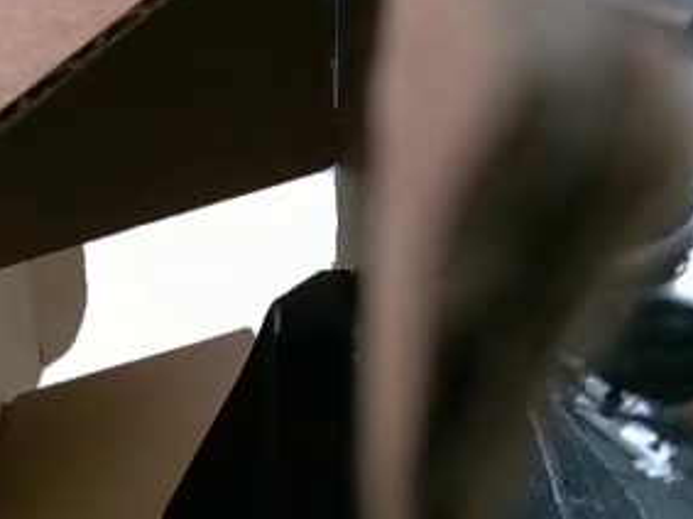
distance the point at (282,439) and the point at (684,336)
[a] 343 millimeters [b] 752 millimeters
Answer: a
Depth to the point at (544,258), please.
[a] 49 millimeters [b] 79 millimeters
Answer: b
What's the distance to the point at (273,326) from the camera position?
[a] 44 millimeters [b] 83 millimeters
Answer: b
